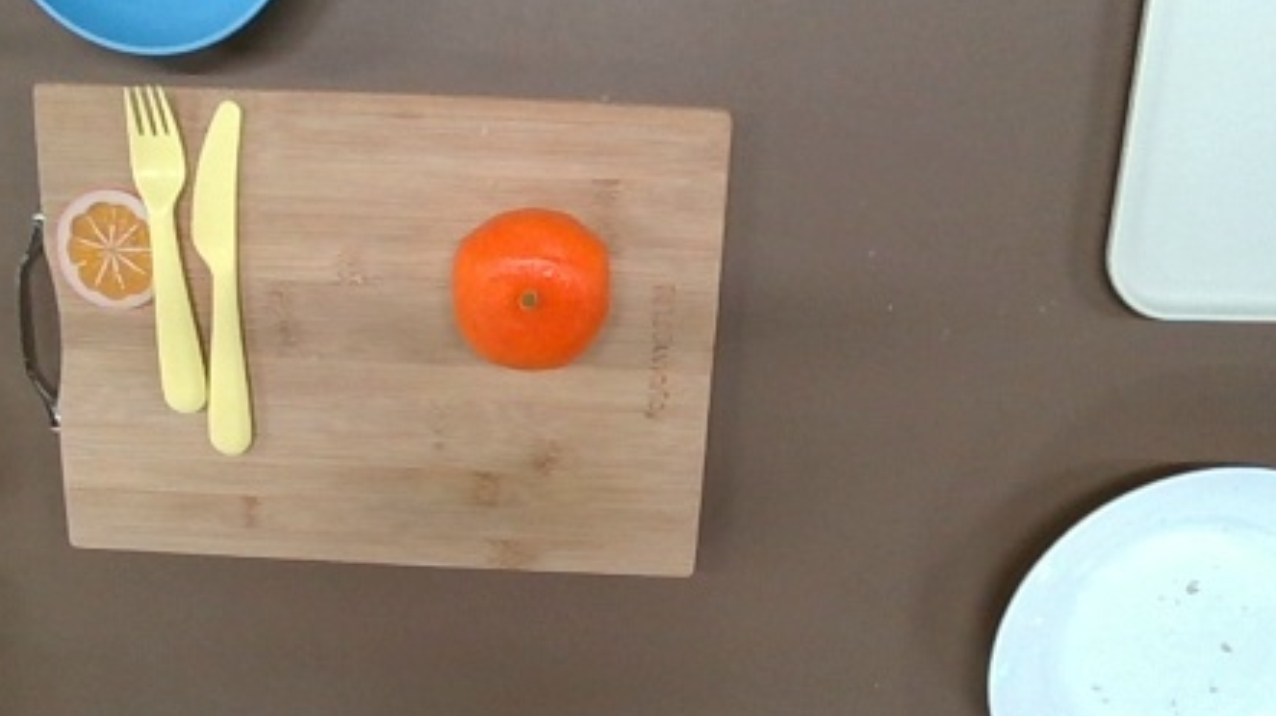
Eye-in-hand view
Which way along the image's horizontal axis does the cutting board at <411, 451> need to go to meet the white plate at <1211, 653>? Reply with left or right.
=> Right
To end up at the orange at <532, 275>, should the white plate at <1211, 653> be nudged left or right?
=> Left
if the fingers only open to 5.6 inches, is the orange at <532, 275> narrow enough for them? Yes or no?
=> Yes
